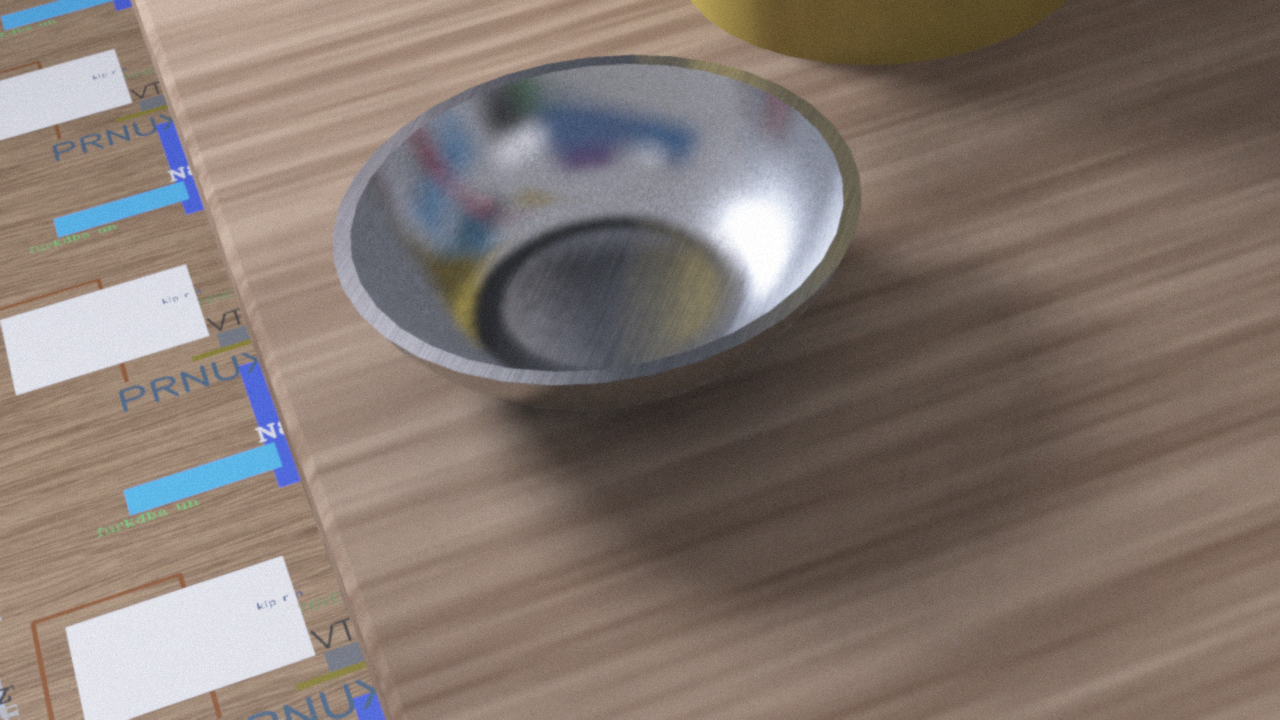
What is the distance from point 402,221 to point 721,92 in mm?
62

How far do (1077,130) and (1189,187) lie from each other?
26 millimetres

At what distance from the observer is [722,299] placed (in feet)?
1.187

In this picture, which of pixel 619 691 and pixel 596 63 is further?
pixel 596 63

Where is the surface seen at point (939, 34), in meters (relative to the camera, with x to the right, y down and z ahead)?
(0.059, -0.064, 0.412)

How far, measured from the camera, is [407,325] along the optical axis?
0.348 metres

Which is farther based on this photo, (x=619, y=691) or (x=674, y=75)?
(x=674, y=75)

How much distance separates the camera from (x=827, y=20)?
0.412 metres

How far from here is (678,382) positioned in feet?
1.068

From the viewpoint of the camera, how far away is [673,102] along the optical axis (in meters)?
0.382

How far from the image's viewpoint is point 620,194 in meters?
0.384

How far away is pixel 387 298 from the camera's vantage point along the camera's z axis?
0.351m

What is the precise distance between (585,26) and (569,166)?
0.205 feet

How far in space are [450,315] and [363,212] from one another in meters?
0.023

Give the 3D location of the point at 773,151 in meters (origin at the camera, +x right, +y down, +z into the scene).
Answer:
(0.024, -0.037, 0.371)

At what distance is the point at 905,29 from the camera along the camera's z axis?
1.347ft

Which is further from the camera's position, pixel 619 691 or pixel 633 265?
pixel 633 265
